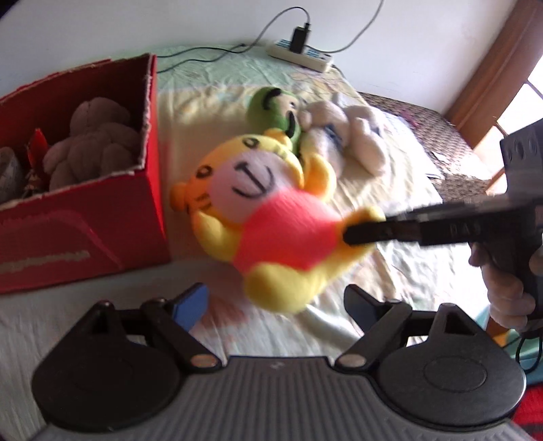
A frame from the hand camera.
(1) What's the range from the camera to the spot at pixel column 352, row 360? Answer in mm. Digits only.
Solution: 61
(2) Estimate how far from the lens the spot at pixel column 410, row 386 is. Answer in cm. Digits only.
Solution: 4.3
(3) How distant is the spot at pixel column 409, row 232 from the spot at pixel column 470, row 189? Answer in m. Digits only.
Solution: 1.071
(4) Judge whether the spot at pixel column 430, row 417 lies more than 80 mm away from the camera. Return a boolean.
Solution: false
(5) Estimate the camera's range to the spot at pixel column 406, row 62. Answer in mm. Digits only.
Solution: 761
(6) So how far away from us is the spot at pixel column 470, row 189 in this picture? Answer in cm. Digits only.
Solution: 88.2
